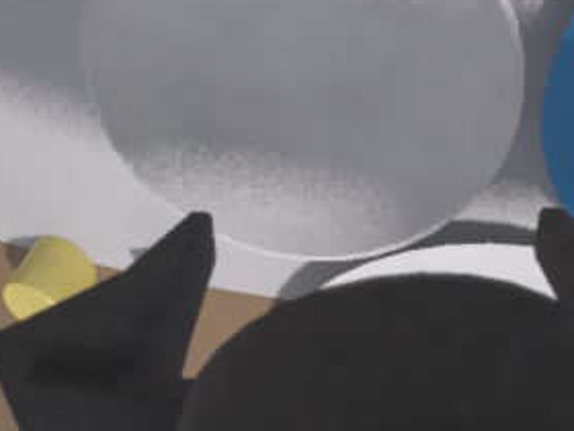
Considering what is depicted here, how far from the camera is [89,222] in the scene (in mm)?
350

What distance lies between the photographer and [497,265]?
0.933 ft

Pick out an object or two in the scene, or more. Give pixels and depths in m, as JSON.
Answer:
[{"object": "bowl", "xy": [302, 54], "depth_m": 0.244}, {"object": "cylinder", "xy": [48, 276], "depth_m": 0.343}]

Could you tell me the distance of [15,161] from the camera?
0.33 m

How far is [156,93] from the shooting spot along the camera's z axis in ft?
0.83

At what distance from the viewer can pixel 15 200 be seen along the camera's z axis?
0.35m

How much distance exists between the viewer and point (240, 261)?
1.117 ft

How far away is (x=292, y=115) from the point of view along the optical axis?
265mm

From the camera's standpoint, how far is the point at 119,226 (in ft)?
1.13
